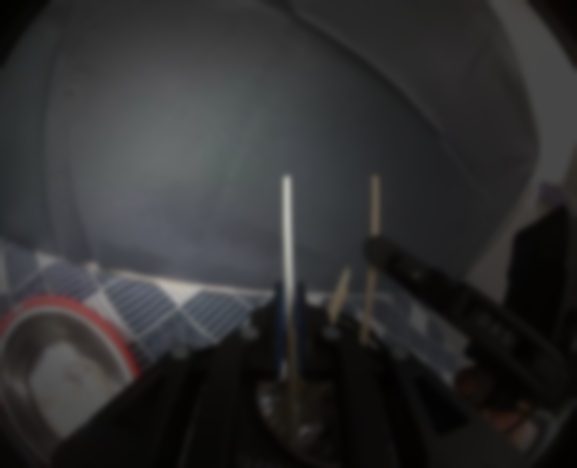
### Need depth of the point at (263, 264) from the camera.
27.9 centimetres

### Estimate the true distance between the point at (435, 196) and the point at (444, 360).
43.1 centimetres

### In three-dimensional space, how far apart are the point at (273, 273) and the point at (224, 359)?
23.8 centimetres

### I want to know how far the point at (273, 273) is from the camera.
29.9 centimetres

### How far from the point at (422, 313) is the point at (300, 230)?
47.3 centimetres

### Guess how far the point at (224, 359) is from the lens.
6.0 centimetres

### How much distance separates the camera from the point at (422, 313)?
48.7 centimetres

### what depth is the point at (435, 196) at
27.1 centimetres

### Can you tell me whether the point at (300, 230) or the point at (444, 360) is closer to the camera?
the point at (300, 230)

